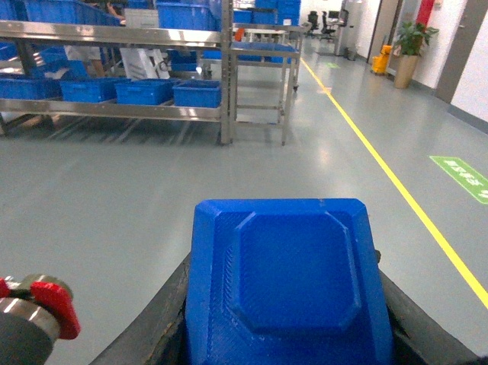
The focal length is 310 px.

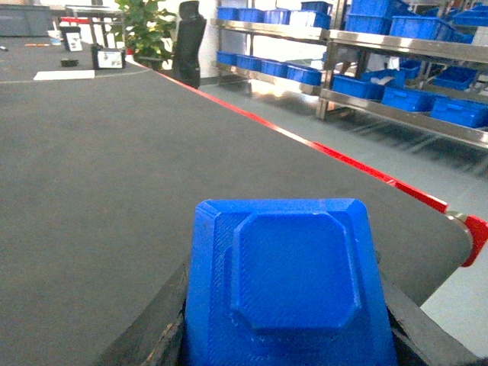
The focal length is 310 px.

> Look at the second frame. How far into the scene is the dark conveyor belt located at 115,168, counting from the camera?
60.0 cm.
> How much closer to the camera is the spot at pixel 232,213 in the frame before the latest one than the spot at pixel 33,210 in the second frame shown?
39.9 cm.
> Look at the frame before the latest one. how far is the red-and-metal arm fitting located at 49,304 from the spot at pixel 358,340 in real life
40.3 cm.
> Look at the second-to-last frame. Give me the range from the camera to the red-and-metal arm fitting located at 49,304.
35.7 cm.
